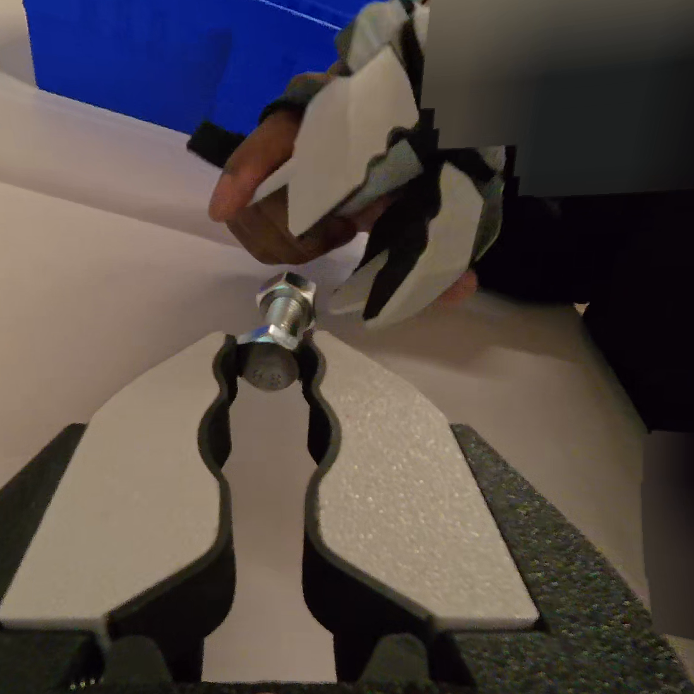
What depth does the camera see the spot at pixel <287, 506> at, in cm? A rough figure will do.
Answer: Roughly 20 cm.
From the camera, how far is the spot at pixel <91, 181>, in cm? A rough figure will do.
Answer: Roughly 31 cm.
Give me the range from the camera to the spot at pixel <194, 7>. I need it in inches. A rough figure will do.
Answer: Roughly 13 in.
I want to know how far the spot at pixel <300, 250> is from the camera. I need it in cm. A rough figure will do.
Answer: Roughly 25 cm.
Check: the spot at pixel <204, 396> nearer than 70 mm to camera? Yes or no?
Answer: No.
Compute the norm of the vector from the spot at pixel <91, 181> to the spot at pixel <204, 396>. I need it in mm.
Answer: Roughly 271 mm.
